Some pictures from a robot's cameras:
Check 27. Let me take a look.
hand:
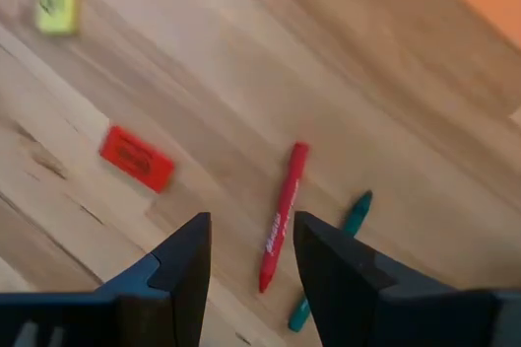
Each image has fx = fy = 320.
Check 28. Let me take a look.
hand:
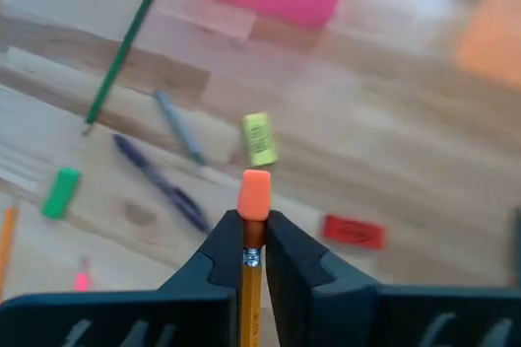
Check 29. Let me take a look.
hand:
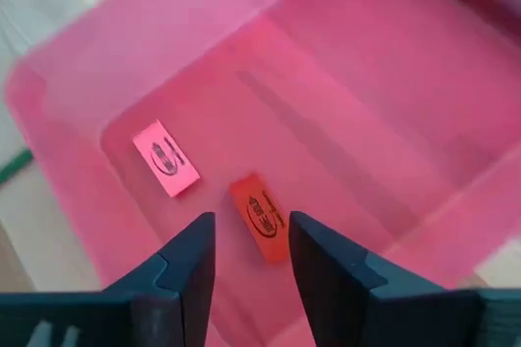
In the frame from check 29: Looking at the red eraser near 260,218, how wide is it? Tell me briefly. I'd say 19 mm.
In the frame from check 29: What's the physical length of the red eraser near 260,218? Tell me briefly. around 50 mm
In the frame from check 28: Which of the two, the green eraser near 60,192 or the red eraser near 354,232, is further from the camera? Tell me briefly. I'd go with the green eraser.
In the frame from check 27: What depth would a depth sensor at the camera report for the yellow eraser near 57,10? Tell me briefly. 192 mm.
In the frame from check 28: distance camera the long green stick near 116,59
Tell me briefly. Roughly 335 mm.
